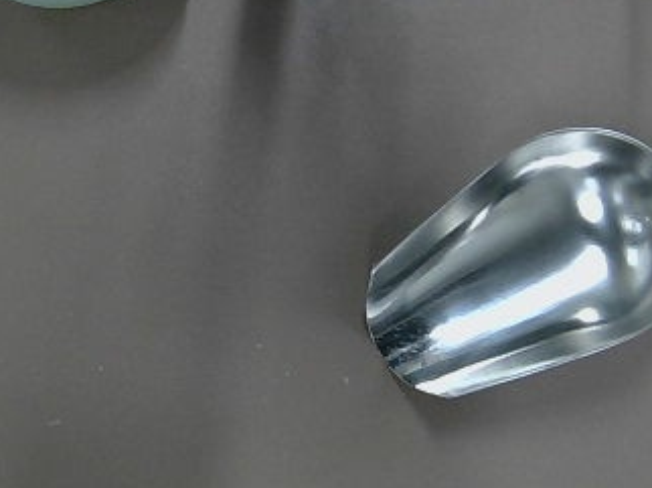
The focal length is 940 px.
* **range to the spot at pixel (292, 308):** 44.4 cm
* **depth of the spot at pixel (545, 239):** 43.4 cm
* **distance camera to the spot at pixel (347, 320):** 44.5 cm
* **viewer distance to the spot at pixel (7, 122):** 45.8 cm
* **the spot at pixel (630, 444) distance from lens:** 43.9 cm
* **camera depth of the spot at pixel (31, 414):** 42.5 cm
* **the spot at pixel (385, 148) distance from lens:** 46.6 cm
